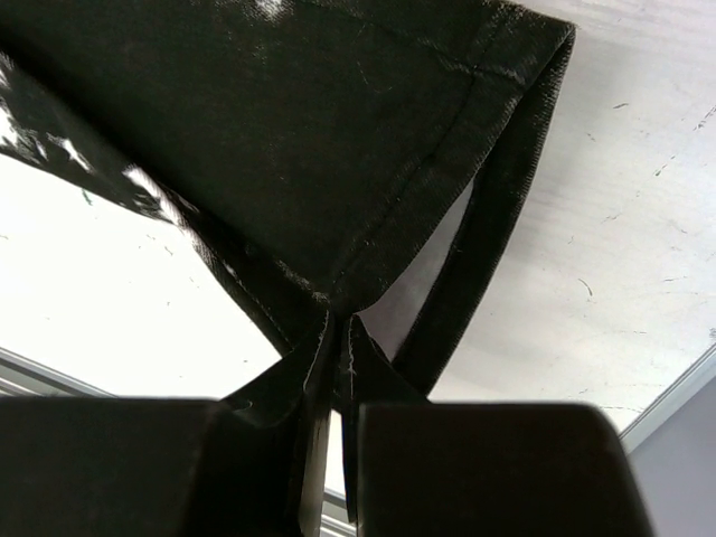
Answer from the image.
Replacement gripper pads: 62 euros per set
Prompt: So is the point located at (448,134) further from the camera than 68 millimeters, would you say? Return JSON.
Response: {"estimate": true}

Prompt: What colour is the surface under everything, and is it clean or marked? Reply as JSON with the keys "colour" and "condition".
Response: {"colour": "white", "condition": "marked"}

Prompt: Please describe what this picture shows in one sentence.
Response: A dark gripper is pinching the hemmed edge of a piece of black fabric that lies on a scuffed white surface.

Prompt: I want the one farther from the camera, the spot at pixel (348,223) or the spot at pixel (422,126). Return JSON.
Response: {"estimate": "spot at pixel (348,223)"}

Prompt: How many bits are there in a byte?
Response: Eight bits

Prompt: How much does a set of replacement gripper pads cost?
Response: A set of replacement gripper pads costs 62 euros.

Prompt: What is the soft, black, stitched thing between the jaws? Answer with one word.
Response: Fabric

